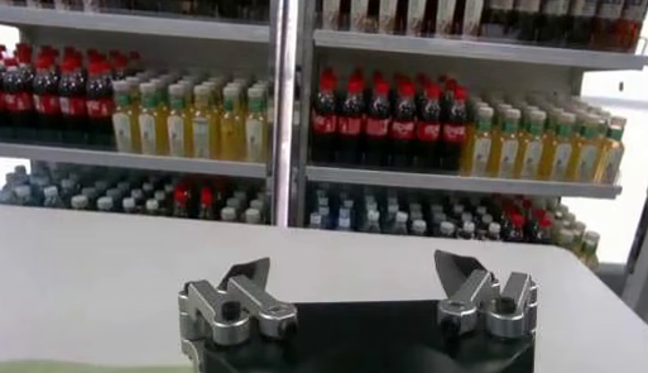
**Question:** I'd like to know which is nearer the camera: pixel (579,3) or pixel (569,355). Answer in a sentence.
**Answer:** Of the two, pixel (579,3) and pixel (569,355), the one nearest the camera is pixel (569,355).

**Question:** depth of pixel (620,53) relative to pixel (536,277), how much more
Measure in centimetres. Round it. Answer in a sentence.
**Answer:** Pixel (620,53) is more remote from the camera than pixel (536,277) by 48cm.

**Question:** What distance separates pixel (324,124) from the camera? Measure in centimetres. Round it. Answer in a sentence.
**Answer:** Pixel (324,124) lies at roughly 112cm from the camera.

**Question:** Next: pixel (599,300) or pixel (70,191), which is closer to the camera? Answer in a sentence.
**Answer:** Between pixel (599,300) and pixel (70,191), the one more in the foreground is pixel (599,300).

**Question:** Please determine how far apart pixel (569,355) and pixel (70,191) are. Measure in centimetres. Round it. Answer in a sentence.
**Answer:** Between pixel (569,355) and pixel (70,191), the distance is 133cm.

